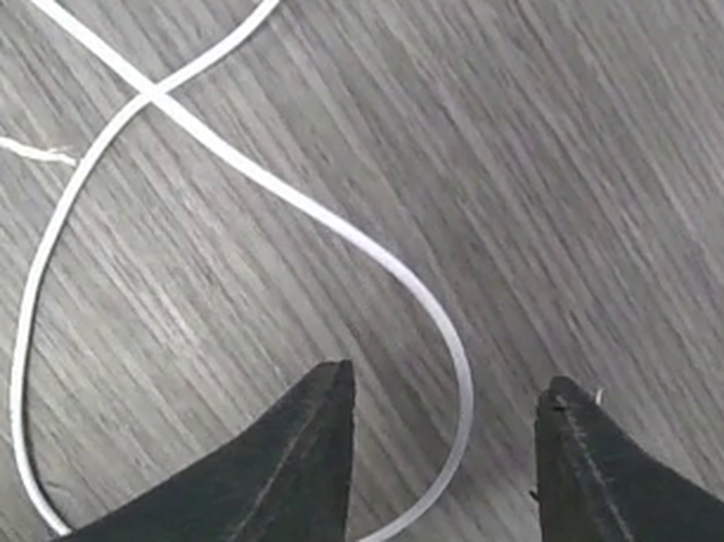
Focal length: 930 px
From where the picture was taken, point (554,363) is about 16.7 centimeters away.
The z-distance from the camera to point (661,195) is 16.1 centimeters.
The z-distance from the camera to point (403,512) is 17.3 centimeters.
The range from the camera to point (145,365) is 16.9 centimeters.
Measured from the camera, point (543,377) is 16.8 centimeters away.
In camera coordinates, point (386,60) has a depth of 15.8 centimeters.
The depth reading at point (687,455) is 17.0 centimeters.
